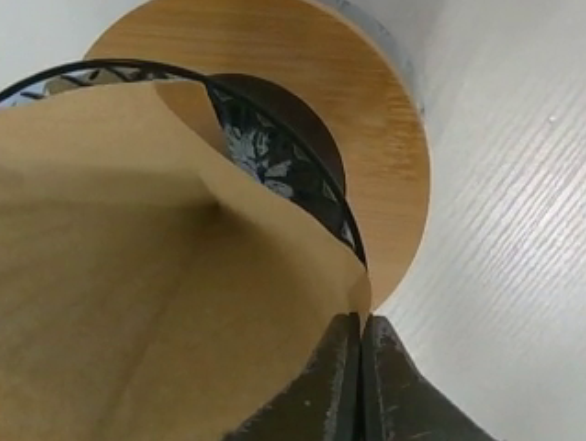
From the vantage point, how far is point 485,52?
0.301 m

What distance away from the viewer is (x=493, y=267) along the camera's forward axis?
0.329 m

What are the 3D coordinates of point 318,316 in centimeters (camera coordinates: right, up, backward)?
(0.6, -2.2, -16.7)

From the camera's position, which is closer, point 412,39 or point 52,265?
point 52,265

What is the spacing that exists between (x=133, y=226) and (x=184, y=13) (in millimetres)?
75

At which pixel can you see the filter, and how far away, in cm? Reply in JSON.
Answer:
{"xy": [65, 298], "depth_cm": 17.7}

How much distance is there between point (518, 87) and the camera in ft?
0.992

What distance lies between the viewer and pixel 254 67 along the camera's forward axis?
22.6 centimetres

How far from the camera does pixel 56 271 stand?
176 millimetres

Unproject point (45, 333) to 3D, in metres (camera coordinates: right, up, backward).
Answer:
(-0.058, -0.027, -0.174)

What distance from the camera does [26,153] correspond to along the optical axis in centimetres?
15.9

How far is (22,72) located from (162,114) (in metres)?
0.227

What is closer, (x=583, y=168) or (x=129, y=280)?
(x=129, y=280)

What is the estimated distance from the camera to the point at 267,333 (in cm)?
17.8

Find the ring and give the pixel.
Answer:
(349,78)

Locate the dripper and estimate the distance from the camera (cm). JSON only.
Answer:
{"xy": [276, 147], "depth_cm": 18.7}

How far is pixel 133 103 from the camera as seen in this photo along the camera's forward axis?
0.152 meters

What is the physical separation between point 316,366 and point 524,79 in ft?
0.752

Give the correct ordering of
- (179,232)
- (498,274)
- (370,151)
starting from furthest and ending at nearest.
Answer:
(498,274)
(370,151)
(179,232)

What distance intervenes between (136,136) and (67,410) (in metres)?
0.068
